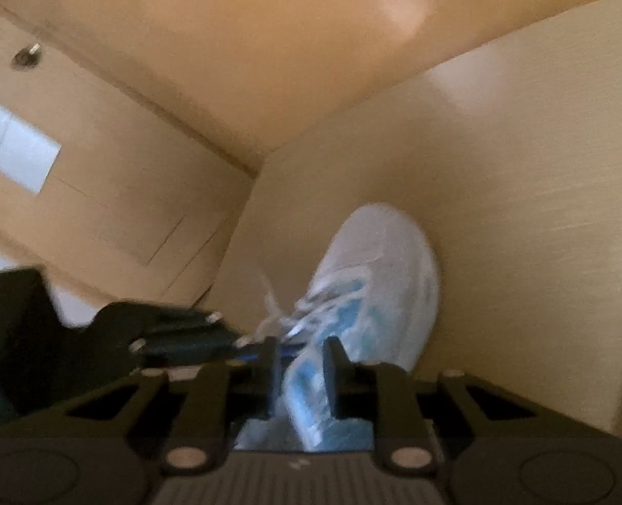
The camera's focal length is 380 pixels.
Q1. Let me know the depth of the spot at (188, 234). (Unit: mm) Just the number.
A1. 1238

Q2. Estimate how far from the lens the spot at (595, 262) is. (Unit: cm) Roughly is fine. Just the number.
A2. 19

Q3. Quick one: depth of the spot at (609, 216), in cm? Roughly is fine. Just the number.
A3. 20

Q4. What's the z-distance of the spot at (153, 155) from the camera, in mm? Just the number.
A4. 1035

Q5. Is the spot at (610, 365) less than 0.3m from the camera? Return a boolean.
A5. true

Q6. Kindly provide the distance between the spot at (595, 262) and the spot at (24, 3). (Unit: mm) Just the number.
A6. 1246

